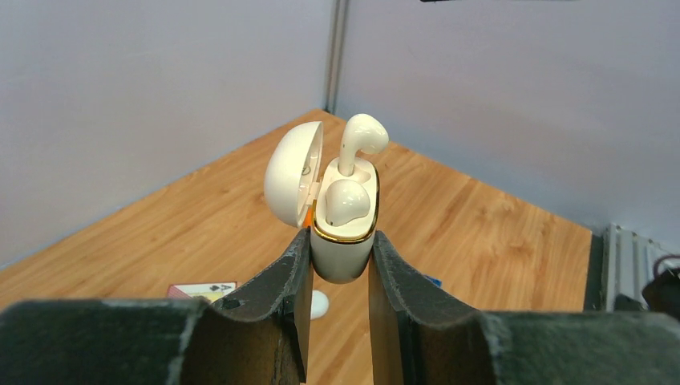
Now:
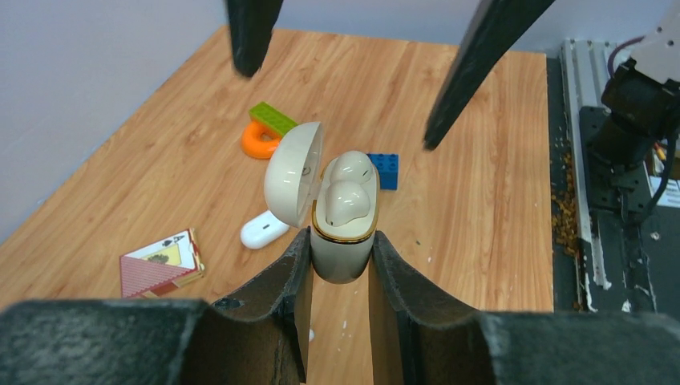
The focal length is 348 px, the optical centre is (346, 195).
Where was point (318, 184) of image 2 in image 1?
moved
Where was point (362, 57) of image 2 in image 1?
[426, 177]
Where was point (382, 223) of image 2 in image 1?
hidden
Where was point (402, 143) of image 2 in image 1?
[445, 269]
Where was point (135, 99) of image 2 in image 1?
[226, 147]
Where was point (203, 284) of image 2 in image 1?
hidden
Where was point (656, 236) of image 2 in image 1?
out of view
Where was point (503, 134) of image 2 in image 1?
[539, 293]
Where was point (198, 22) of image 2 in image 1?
[298, 102]
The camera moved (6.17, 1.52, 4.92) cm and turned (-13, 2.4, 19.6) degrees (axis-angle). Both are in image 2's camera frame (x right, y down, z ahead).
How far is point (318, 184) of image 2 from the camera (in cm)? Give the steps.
Match in image 1: it moved, so can't triangulate
Depth ≈ 12.9 cm
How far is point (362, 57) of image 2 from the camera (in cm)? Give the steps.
Match in image 1: (426, 177)
Lens distortion: small
Corrected for the turn = (426, 177) rotated by (13, -2.4, -19.6) degrees = (390, 73)
Shift in x = 390 − 362 = 28 px
Pixels from centre = 390 − 346 = 44 px
Depth = (focal length × move right − pixels from centre × move ahead) ÷ shift = (348 × 6.17 − 44 × 4.92) ÷ 28 = (2147.16 − 216.48) ÷ 28 = 1930.68 ÷ 28 = 69.0 cm
